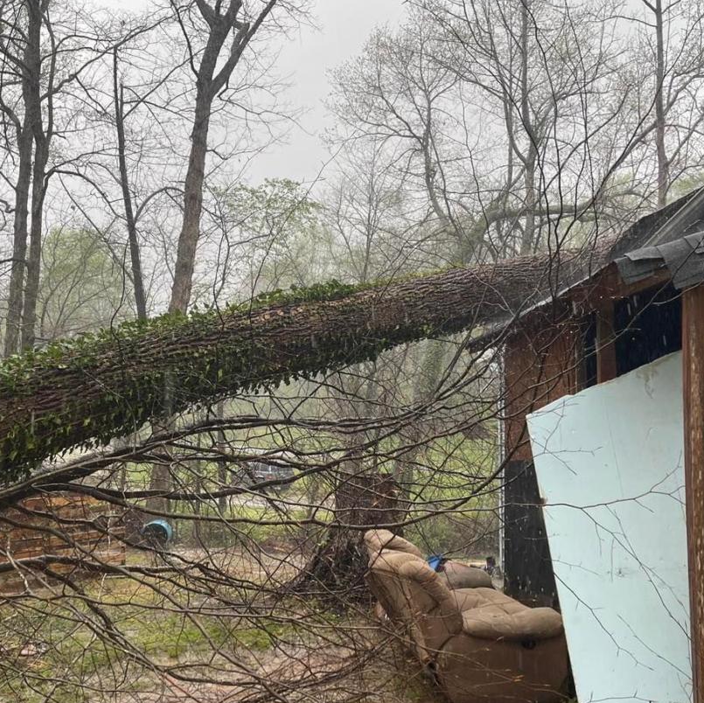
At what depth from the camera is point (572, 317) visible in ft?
19.8

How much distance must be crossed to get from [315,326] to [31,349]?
263 cm

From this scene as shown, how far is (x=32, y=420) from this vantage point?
5.49m

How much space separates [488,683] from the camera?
5.99 meters

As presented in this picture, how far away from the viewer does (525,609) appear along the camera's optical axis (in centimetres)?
673

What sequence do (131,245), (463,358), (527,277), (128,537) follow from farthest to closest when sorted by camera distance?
1. (463,358)
2. (131,245)
3. (527,277)
4. (128,537)

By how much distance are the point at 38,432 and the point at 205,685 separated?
7.59ft

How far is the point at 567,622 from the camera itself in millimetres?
5026

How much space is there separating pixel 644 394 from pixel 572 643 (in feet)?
5.94

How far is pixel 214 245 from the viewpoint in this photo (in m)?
18.1

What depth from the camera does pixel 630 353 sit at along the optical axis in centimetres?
786

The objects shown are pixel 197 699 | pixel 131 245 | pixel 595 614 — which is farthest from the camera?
pixel 131 245

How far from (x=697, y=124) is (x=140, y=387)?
14764 mm

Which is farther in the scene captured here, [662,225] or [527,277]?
[527,277]

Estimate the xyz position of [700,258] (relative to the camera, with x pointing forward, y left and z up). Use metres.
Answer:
(4.37, -2.02, 0.54)

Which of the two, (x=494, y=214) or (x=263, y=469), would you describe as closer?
(x=263, y=469)

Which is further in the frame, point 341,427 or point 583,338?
point 583,338

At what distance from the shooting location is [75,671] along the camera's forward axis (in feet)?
21.1

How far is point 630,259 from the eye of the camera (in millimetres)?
4447

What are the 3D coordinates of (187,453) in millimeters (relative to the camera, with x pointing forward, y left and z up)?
(5326, 1153, -713)

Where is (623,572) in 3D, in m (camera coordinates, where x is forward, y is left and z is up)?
(5.08, -1.80, -1.47)

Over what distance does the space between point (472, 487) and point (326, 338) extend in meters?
2.93

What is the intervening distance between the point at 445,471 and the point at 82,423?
3.05 meters
